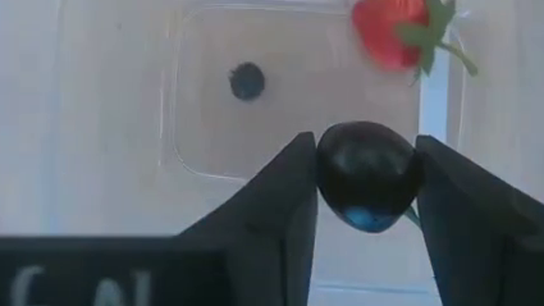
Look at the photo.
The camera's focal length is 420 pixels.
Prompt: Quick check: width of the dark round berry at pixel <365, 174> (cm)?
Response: Somewhere near 2.3 centimeters.

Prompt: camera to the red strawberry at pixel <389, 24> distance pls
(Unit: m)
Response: I'd estimate 0.162 meters.

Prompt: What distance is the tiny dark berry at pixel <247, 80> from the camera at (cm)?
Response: The depth is 17.9 centimeters.

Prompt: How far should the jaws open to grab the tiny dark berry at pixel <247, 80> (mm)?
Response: About 15 millimeters, judging by the image.

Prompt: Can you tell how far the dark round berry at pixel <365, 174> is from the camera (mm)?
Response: Somewhere near 89 millimeters.

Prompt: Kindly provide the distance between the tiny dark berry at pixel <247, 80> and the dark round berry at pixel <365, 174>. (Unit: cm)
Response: The distance is about 10.2 centimeters.

